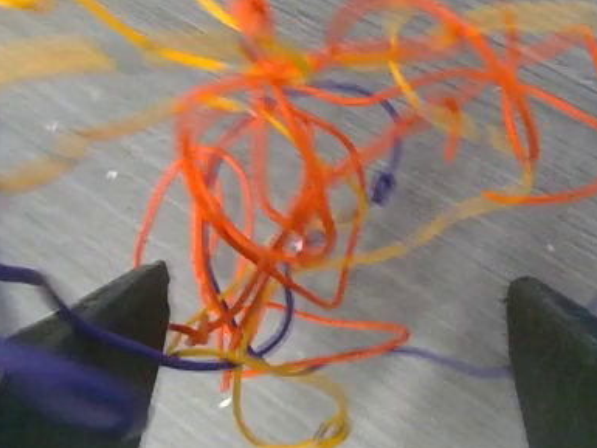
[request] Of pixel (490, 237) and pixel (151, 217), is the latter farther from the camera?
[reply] yes
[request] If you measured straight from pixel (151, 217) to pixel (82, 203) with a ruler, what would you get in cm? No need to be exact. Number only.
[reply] 3
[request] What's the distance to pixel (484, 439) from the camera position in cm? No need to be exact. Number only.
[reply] 21
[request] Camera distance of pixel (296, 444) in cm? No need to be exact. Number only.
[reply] 23
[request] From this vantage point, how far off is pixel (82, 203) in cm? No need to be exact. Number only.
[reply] 27
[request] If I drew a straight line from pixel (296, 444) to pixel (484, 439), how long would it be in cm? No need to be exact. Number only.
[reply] 6
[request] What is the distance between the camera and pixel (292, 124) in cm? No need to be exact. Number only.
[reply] 23
